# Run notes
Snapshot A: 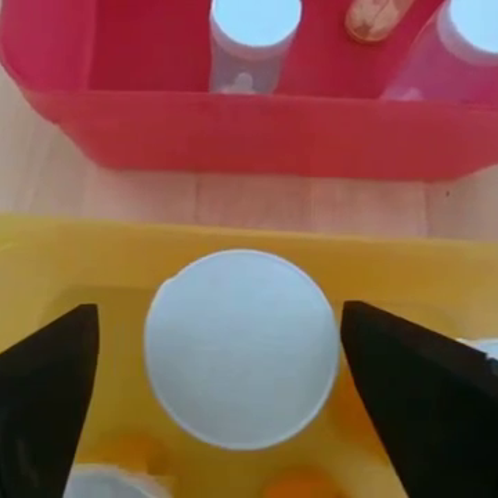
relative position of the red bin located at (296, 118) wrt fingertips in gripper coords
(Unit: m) 0.022 right / 0.045 up / 0.037 forward
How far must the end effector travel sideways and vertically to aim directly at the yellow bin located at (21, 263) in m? 0.059 left / 0.004 up
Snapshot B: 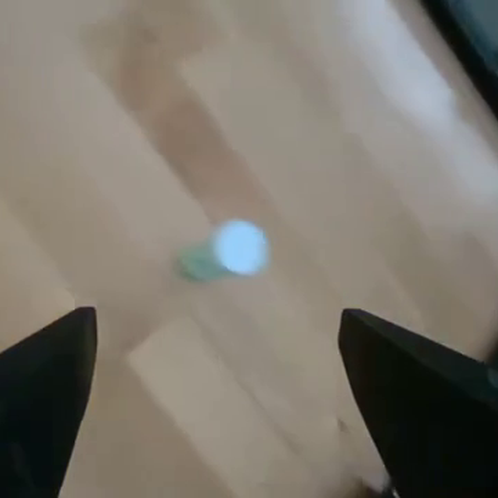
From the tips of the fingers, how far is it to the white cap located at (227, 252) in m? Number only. 0.110
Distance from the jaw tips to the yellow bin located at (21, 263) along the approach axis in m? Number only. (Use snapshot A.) 0.028
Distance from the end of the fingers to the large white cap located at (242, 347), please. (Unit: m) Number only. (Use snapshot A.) 0.010
